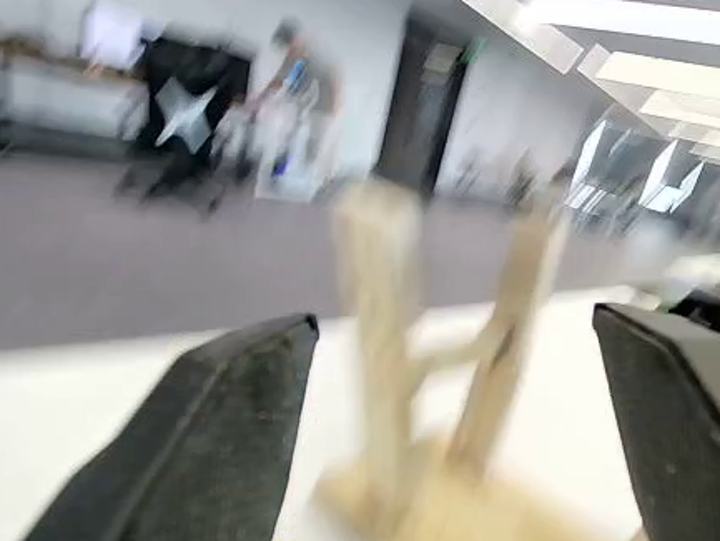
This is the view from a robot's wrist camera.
Prompt: Guess how far the surface at x=236, y=372 is from the lens. In inches, please.
Response: 2.8 inches.

Prompt: What's the camera's distance to the surface at x=225, y=511? In inches, please.
Response: 2.7 inches.

Prompt: What's the length of the vector from the surface at x=692, y=358 to the surface at x=704, y=411? In inches, please.
Response: 0.3 inches.

Prompt: Compute the norm of the vector from the surface at x=225, y=511 to the surface at x=236, y=372. In inches, please.
Response: 0.7 inches.

Prompt: Is the separation between the surface at x=471, y=450 and the camera under 20 inches?
Response: Yes.

